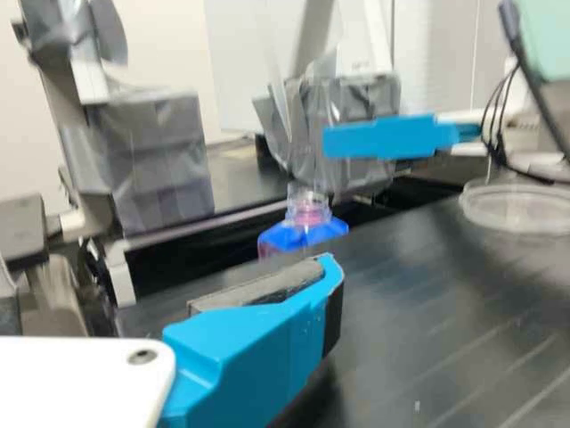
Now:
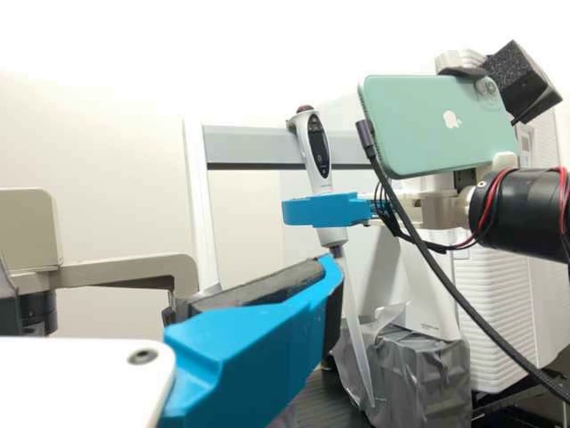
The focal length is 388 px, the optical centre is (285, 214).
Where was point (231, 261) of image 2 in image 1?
[154, 58]
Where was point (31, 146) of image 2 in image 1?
out of view
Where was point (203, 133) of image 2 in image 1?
out of view
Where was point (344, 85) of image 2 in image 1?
out of view
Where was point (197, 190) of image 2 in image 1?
out of view
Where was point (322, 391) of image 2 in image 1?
[253, 167]
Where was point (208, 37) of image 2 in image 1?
out of view
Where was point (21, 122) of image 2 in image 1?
out of view
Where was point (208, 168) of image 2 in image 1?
out of view
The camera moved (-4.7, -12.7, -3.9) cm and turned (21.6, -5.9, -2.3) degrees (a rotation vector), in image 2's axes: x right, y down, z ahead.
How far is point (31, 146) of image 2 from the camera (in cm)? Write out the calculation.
Same point in image 1: out of view, so can't triangulate
Estimated depth ~ 89.1 cm
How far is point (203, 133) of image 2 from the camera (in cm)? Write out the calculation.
Same point in image 1: out of view, so can't triangulate
Estimated depth ~ 44.7 cm
